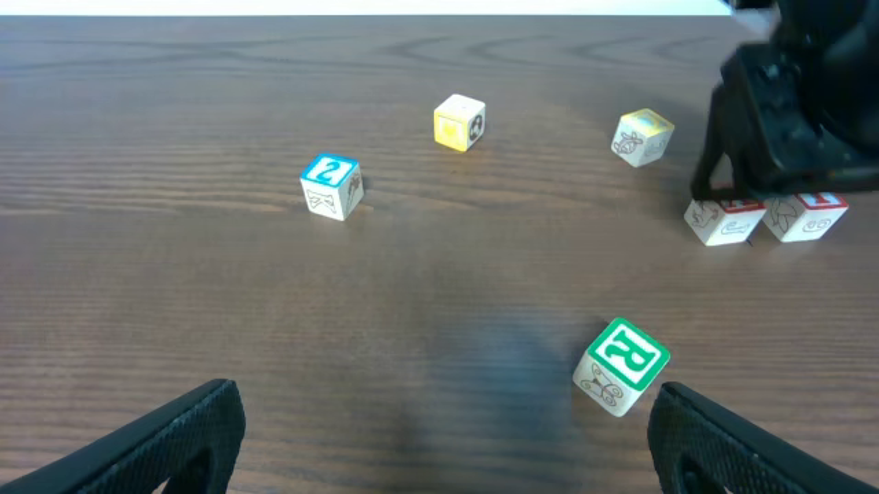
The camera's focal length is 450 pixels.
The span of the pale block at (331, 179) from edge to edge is 0.043 metres.
